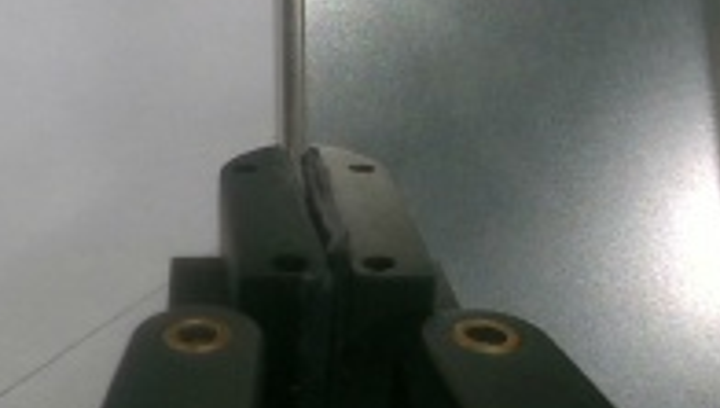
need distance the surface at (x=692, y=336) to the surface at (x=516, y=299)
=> Somewhere around 0.031 meters.
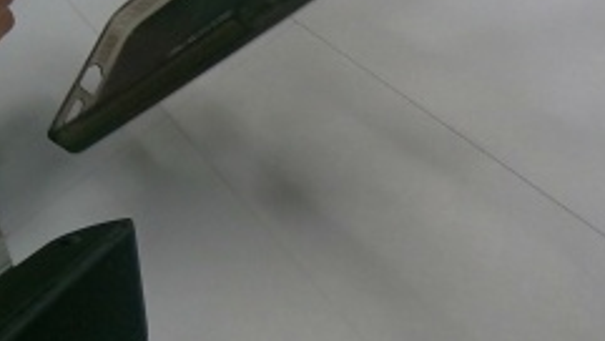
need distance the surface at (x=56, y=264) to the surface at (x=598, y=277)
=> Somewhere around 0.177 meters.
